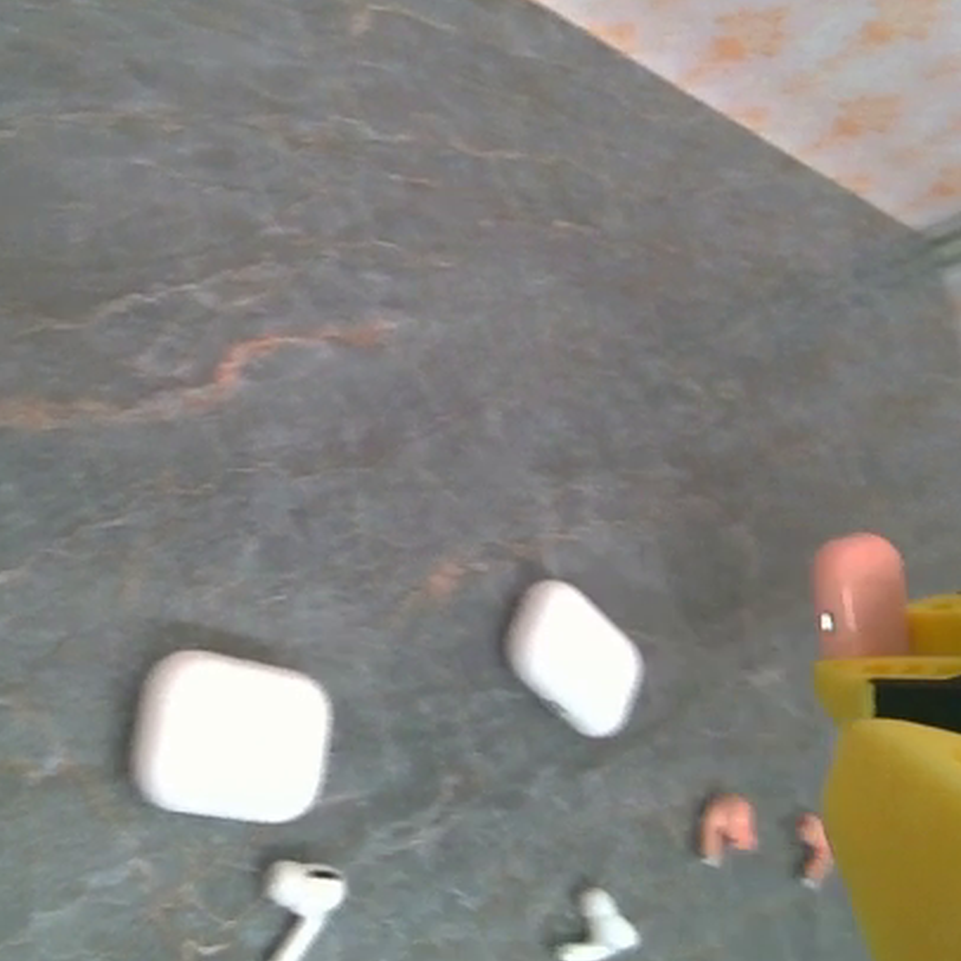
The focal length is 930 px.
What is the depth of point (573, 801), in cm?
35.7
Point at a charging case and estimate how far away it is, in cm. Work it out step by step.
Pixel: (230, 734)
Edges: (220, 818), (243, 661)
Size in pixels = √((243 − 220)² + (818 − 661)²) = 159 px
Actual size ≈ 4.4 cm
Depth = focal length × actual size / size in pixels = 930 × 4.4 / 159 = 25.7 cm
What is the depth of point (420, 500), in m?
0.361
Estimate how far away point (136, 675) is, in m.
0.276
